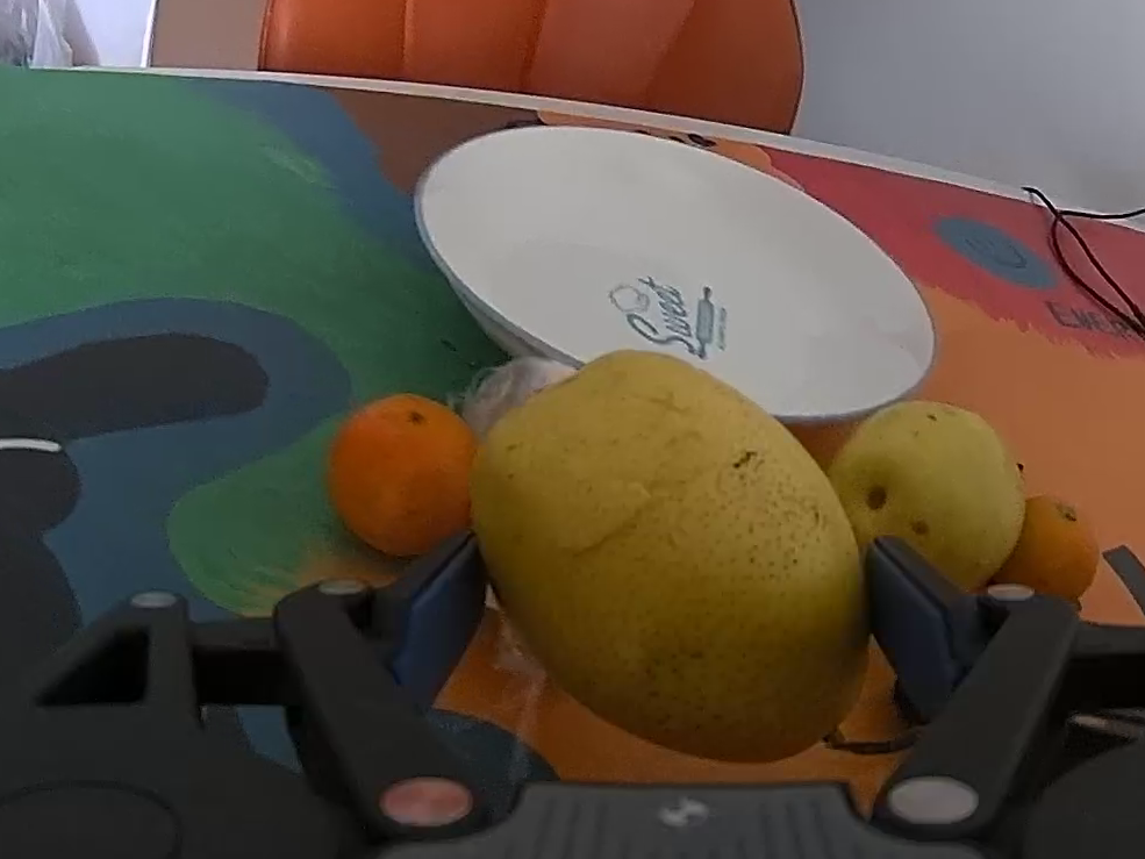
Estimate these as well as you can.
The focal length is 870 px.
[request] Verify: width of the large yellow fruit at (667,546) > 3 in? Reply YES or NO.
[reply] NO.
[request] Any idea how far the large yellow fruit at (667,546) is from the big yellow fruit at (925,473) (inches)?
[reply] 4.9
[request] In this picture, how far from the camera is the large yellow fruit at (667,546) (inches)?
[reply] 4.7
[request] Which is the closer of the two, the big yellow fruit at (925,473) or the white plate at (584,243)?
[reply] big yellow fruit
